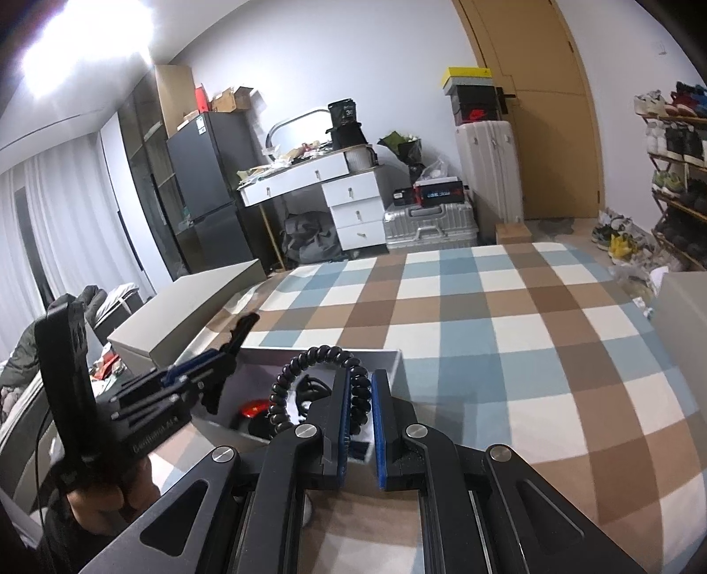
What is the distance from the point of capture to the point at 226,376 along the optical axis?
191 mm

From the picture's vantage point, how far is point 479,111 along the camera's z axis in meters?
1.142

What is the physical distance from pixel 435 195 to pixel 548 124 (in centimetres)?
123.7

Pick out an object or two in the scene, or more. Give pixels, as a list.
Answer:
- black coil band [318, 358]

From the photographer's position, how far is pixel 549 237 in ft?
4.544

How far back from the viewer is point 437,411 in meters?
0.217

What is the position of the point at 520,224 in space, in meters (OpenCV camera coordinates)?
(0.856, -0.445, 1.247)

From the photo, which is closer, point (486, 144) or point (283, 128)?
point (486, 144)

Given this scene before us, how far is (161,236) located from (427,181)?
2528 millimetres

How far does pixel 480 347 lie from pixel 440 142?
5.912 ft

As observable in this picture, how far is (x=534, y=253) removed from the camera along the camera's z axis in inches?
16.24

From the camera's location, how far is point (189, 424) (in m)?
0.261

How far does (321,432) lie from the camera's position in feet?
0.260

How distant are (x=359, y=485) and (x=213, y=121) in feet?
7.339

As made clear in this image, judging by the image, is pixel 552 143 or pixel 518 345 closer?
pixel 518 345

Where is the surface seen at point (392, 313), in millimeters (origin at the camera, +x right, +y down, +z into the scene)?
(41, 9, 369)

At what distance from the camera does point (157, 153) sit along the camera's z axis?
1.650 metres

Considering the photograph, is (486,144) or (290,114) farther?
(290,114)
